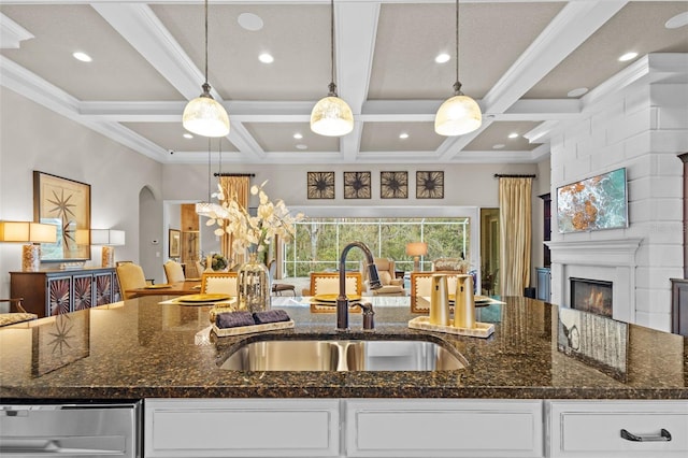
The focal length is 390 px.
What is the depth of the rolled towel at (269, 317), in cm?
149.3
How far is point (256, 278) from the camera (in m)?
1.651
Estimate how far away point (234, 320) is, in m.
1.396
